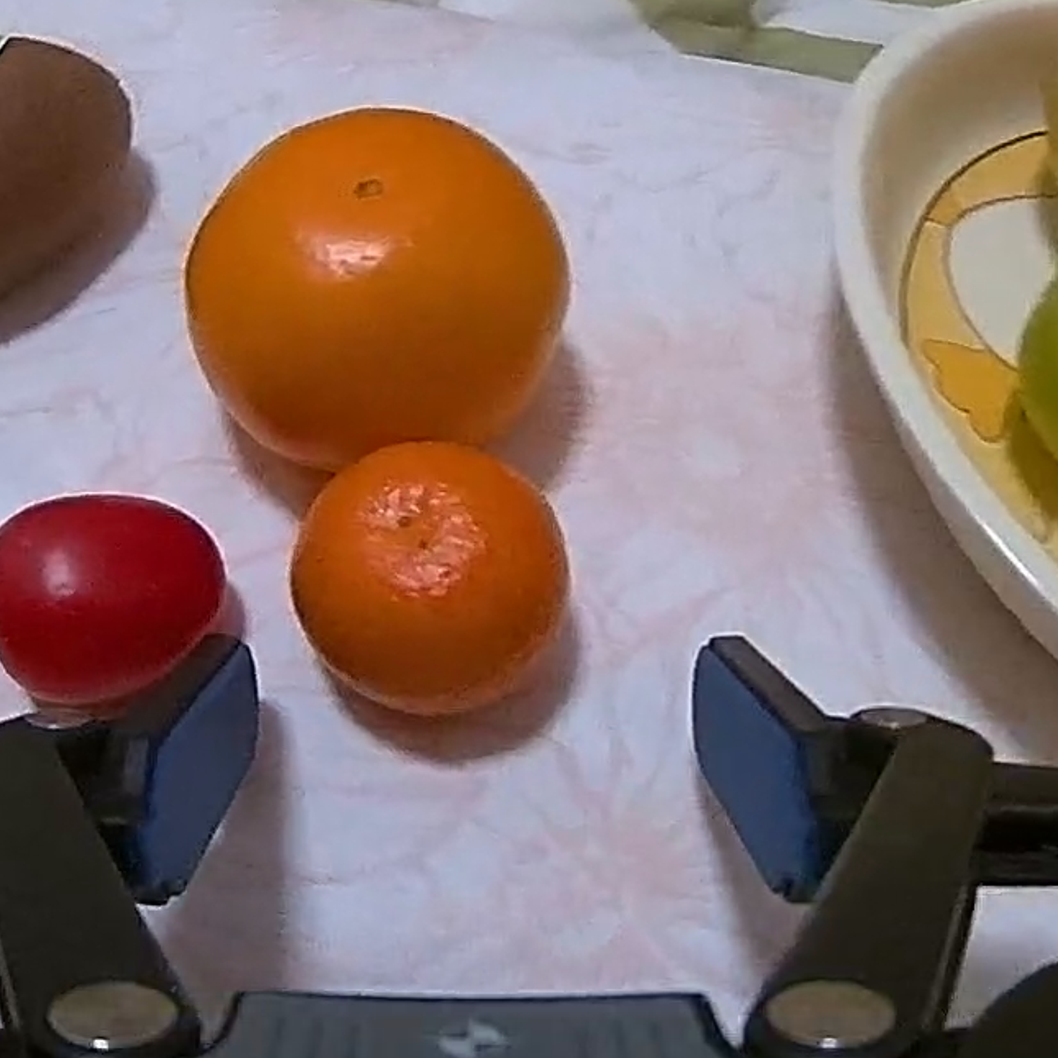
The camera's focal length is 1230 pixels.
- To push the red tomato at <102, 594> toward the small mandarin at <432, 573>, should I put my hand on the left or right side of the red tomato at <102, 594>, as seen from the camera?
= left
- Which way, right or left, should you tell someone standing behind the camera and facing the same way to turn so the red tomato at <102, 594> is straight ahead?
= left
